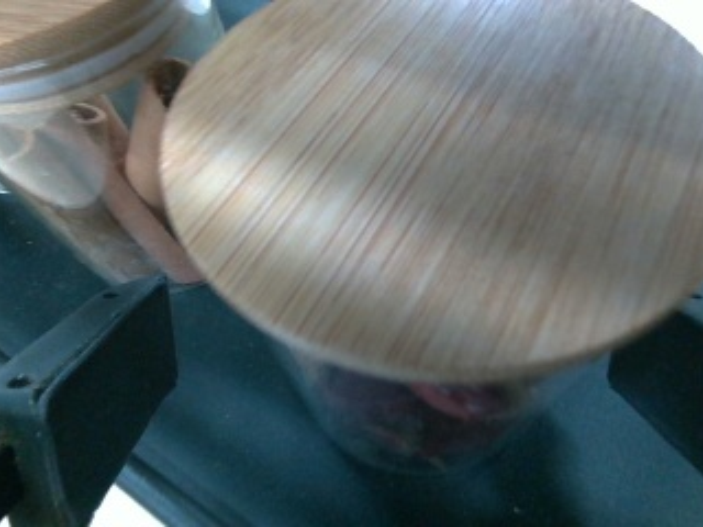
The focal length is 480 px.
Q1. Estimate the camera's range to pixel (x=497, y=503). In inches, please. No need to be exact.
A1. 4 in

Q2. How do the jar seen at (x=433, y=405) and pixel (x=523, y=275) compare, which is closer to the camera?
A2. pixel (x=523, y=275)

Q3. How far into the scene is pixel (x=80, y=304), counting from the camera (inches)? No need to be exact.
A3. 6 in

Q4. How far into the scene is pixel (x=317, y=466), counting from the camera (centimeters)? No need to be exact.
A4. 12 cm

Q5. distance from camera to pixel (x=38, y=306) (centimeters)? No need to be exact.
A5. 15 cm

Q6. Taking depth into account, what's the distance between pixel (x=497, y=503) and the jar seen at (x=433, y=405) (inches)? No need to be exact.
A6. 2 in

